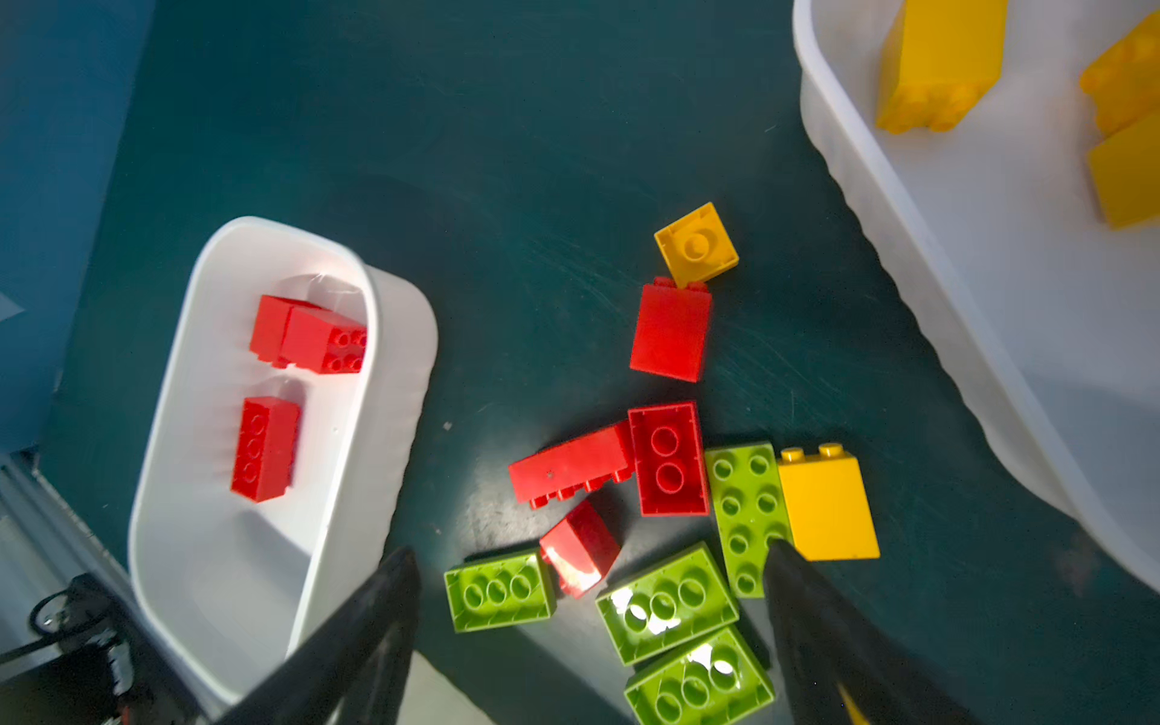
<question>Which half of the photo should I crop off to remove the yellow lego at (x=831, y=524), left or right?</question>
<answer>right</answer>
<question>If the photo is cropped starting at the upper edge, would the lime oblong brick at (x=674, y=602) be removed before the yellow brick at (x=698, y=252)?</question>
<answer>no</answer>
